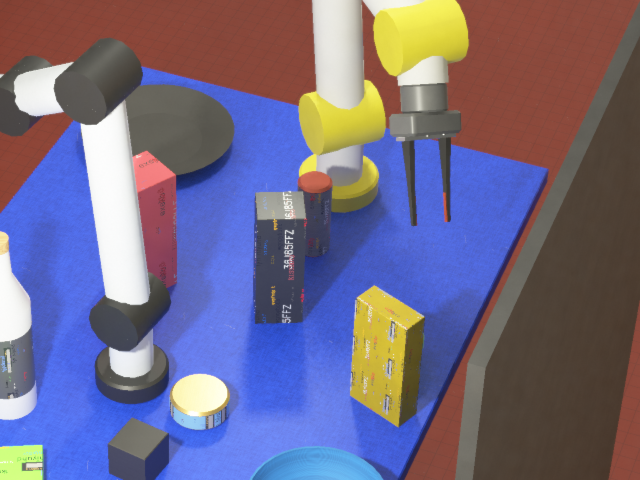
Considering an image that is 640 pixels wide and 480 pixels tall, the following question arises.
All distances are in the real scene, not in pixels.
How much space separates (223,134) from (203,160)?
0.075 m

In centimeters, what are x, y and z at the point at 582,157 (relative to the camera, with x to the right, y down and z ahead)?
(31.5, -9.9, 257.6)

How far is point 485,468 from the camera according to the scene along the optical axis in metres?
2.467

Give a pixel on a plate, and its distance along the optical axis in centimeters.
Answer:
(178, 126), 355.2 centimeters

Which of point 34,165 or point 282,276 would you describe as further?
point 34,165

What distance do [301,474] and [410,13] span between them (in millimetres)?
677

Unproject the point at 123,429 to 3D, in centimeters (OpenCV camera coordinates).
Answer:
(-26.8, 25.9, 293.1)

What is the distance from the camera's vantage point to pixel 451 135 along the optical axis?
3.145 m

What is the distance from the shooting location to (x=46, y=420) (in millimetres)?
3023

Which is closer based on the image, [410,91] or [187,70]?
[410,91]

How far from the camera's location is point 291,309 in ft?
10.430

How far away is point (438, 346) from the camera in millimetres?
3169

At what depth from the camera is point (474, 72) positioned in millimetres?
5338

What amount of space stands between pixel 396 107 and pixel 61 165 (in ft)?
6.098

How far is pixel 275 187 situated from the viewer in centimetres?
344.4

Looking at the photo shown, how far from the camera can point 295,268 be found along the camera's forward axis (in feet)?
10.263

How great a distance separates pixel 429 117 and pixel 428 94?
3.3cm
